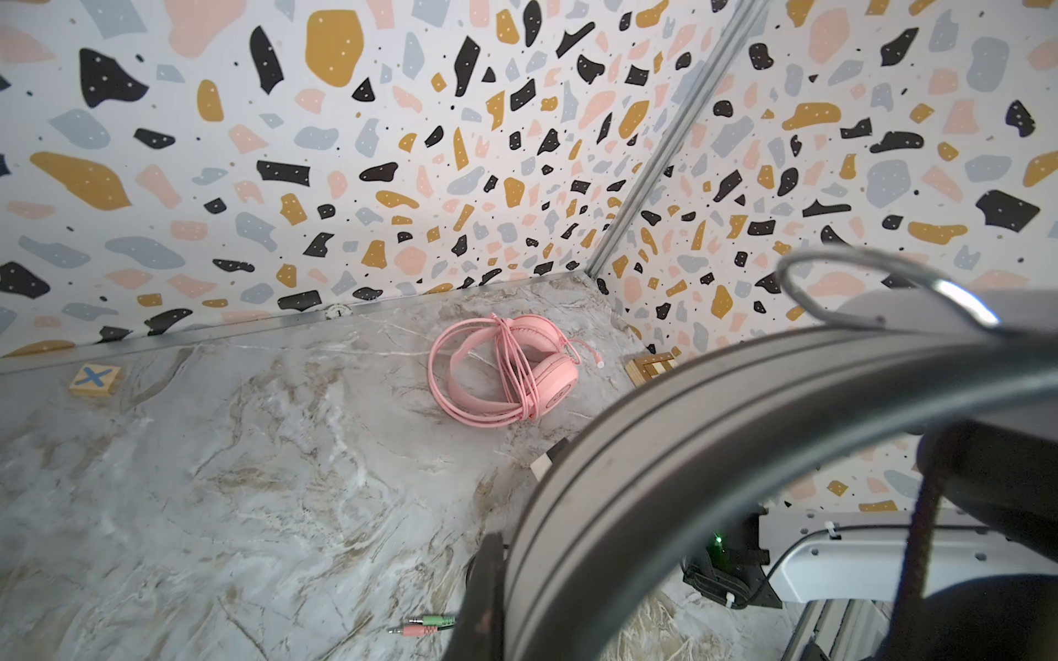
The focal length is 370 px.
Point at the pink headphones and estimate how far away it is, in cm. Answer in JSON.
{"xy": [538, 386], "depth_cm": 53.8}
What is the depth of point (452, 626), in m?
0.40
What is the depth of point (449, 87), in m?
0.46
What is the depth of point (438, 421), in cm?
53.4
